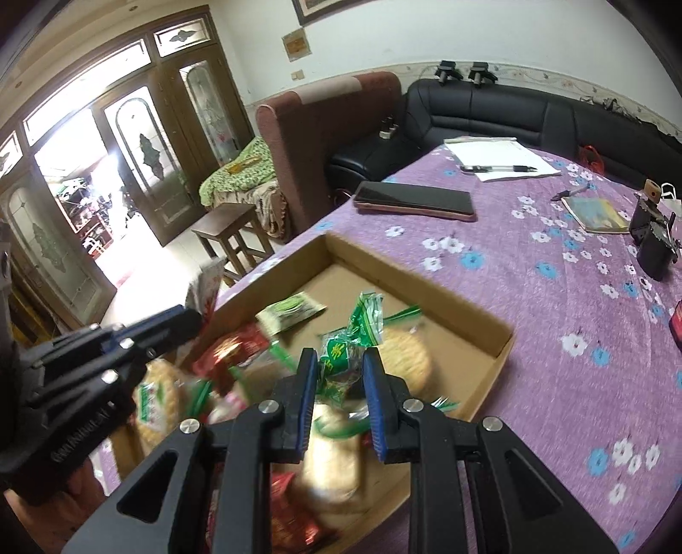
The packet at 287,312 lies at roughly 221 mm from the camera.
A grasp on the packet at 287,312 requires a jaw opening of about 24 mm.
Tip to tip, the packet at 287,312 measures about 54 mm.
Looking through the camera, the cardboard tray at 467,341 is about 184 mm away.
